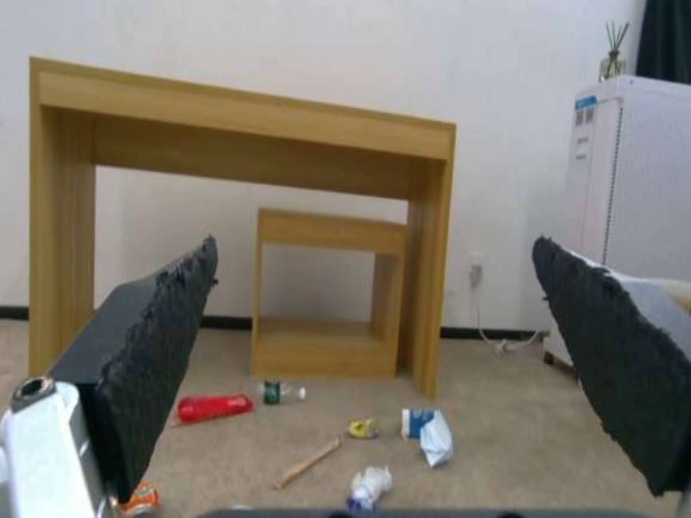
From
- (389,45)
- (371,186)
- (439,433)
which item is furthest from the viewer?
(389,45)

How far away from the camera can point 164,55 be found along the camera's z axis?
175.3cm

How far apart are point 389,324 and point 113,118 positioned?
4.059 feet

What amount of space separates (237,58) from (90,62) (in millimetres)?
635

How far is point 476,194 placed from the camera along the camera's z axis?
6.865 feet

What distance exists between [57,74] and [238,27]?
85.1cm

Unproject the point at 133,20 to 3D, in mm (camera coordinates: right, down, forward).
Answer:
(-951, -803, 1719)

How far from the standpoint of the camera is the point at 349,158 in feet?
5.414

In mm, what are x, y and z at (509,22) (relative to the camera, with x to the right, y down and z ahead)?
(876, -949, 2040)

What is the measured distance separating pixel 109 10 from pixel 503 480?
205.6 centimetres

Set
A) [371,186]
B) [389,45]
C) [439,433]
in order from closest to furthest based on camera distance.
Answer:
[439,433], [371,186], [389,45]

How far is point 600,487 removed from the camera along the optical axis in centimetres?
106.9

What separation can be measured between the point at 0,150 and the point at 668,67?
3.456 meters

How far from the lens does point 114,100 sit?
1174 mm

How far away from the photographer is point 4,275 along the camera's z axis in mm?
1691

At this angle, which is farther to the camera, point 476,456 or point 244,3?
point 244,3

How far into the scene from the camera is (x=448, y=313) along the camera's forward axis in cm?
211.9

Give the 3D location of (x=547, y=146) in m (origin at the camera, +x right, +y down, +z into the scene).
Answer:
(1.129, -0.471, 2.146)

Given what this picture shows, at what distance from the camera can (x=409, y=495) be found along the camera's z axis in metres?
0.956

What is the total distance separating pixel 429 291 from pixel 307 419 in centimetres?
58.0

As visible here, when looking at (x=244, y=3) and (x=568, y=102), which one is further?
(x=568, y=102)

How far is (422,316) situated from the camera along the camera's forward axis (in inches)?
59.59

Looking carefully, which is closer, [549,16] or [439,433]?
[439,433]
